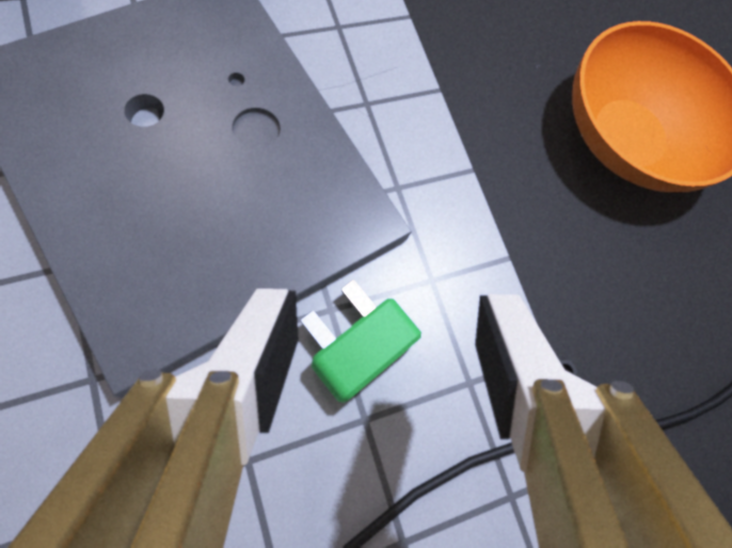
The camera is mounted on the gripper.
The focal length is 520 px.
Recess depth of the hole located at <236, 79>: 0.5 cm
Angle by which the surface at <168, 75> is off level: 0°
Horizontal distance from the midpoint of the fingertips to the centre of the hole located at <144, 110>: 14.5 cm
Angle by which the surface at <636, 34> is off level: 79°
